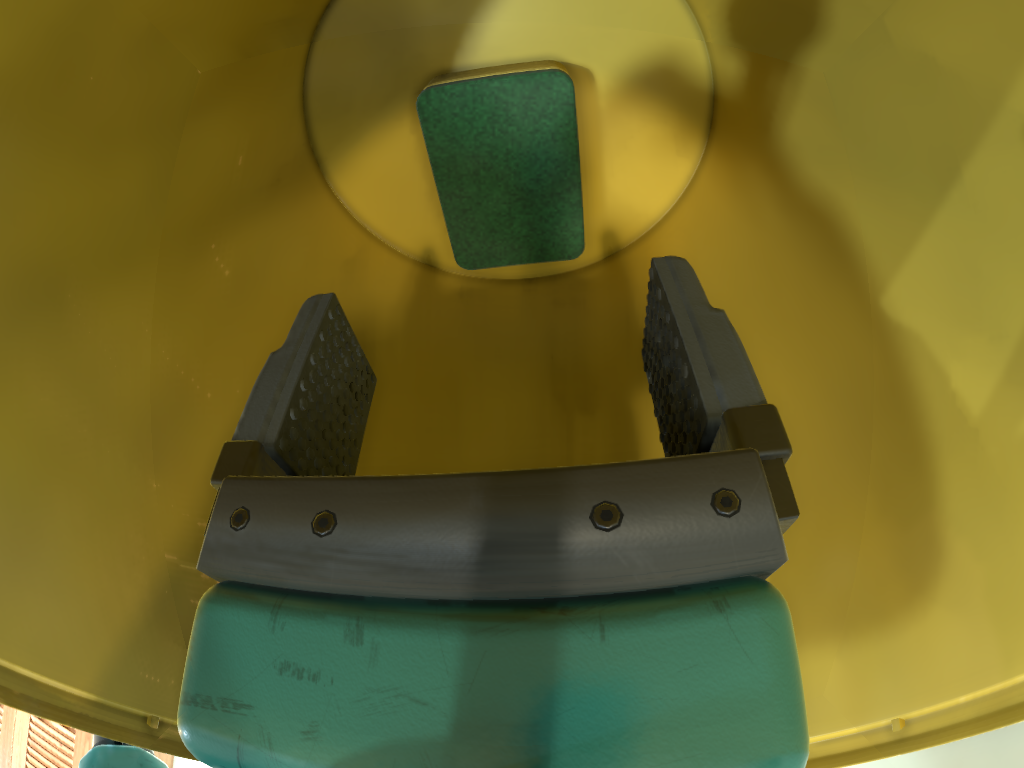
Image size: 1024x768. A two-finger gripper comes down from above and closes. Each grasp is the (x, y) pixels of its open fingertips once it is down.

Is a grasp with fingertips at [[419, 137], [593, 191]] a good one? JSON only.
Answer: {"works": true}

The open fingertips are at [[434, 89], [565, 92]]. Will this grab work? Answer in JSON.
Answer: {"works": false, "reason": "too_narrow"}

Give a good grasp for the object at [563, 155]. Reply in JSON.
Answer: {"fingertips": [[421, 172], [597, 150]]}

